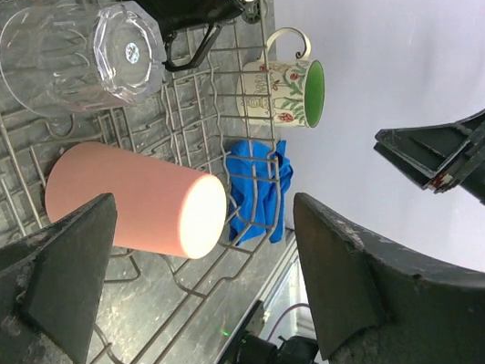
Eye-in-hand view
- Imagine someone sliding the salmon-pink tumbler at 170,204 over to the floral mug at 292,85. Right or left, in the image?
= right
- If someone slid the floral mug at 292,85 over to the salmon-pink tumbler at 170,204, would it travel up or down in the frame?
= down
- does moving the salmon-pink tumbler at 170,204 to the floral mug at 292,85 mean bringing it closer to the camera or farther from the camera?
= farther
